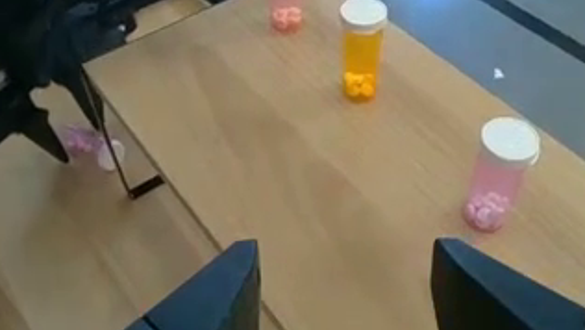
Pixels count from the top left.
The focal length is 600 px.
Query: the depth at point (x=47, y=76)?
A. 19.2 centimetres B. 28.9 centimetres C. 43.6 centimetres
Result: C
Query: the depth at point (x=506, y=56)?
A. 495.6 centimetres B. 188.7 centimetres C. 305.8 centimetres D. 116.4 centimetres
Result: B
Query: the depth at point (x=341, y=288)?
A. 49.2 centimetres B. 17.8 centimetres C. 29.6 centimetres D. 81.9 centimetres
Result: C
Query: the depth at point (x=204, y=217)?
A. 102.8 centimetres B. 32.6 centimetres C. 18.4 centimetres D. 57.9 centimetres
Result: B
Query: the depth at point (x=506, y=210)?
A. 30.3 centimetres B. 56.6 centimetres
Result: A
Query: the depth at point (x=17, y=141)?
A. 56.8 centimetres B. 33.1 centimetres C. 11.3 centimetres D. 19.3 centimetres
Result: A
